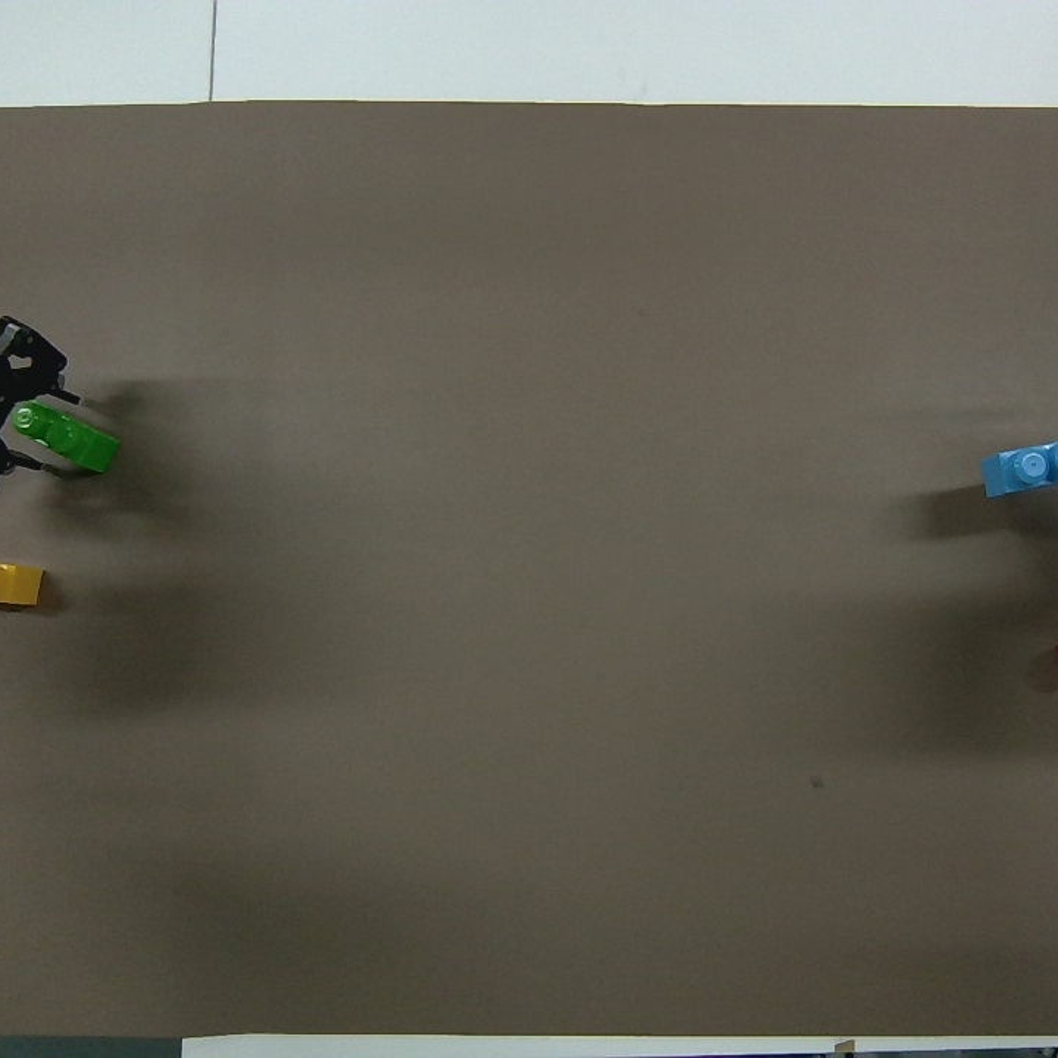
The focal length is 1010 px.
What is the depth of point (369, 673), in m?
0.85
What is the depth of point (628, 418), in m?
0.88
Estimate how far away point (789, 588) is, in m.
0.85
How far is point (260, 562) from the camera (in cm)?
85.3
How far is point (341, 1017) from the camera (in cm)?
81.3
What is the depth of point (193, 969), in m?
0.81
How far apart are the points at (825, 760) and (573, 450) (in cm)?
33.6
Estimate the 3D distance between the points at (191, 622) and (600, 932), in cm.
42.5
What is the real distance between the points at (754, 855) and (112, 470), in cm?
63.0
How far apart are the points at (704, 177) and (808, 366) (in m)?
0.19
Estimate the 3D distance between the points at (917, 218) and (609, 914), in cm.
65.2
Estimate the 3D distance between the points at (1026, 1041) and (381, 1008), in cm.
52.1
